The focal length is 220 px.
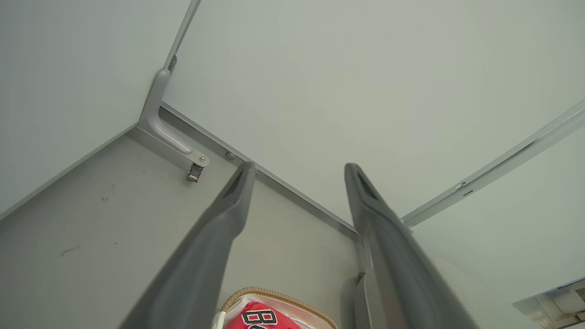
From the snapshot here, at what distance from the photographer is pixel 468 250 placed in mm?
862

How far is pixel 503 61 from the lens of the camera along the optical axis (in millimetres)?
482

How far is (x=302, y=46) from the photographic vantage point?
51.8 cm

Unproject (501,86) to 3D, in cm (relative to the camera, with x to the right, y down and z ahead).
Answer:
(50.6, -17.3, 51.7)

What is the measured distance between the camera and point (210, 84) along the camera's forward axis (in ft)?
1.926

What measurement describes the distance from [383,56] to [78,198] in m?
0.712

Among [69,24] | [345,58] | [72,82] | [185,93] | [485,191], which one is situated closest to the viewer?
[69,24]

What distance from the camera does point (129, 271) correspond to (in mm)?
407

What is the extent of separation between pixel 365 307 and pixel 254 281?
1.022 ft

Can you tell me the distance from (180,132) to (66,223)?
36.1cm

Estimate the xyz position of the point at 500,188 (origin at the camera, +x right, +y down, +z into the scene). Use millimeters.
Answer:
(664, 97, 687)

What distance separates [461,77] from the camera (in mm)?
519

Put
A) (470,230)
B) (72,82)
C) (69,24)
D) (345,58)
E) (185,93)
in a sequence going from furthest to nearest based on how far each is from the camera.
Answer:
(470,230) → (185,93) → (345,58) → (72,82) → (69,24)

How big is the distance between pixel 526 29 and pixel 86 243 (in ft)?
3.192

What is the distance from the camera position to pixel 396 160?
67.8cm

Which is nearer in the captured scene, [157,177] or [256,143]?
[157,177]

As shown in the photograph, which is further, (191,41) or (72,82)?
(191,41)

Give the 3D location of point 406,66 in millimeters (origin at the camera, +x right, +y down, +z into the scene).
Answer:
(270, -217, 520)

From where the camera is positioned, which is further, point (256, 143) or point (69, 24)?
point (256, 143)

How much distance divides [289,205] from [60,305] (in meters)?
0.607

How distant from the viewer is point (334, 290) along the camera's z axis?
0.690 meters

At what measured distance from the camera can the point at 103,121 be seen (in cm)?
39.4

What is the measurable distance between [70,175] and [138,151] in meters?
0.150
